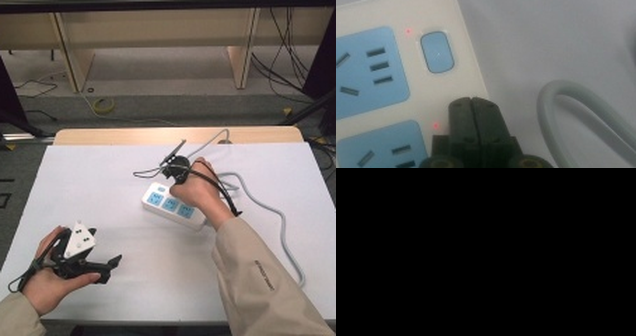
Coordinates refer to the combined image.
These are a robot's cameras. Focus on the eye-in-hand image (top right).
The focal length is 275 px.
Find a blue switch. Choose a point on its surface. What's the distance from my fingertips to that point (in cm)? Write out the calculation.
Where the fingertips would meet: pixel (468, 118), depth ≈ 11.2 cm
Blue switch: pixel (437, 53), depth ≈ 11.7 cm
Forward = object depth − fingertip depth = 11.7 − 11.2 = 0.5 cm
Right of the fingertips ≈ -1.3 cm
Down from the fingertips ≈ -2.7 cm
Total distance = √(forward² + right² + down²) = √(0.5² + (-1.3)² + (-2.7)²) = 3.0 cm
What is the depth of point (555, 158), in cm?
13.8
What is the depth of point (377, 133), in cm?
11.0
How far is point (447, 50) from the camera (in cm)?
11.7
